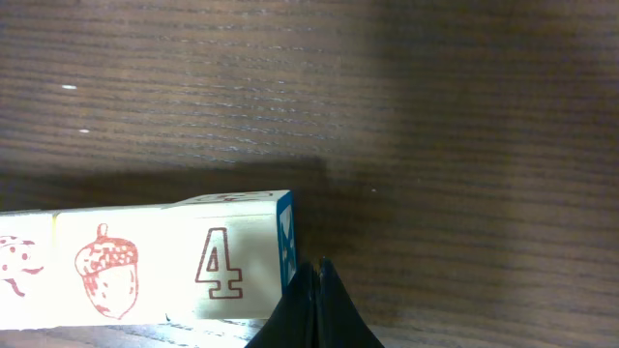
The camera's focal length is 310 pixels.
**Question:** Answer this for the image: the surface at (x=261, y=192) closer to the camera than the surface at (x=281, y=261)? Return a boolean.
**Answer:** false

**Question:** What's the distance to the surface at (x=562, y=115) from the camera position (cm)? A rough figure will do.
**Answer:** 10

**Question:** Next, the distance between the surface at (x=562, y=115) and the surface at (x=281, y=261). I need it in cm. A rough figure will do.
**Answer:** 10

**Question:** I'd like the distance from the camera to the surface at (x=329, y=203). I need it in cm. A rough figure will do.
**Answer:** 11

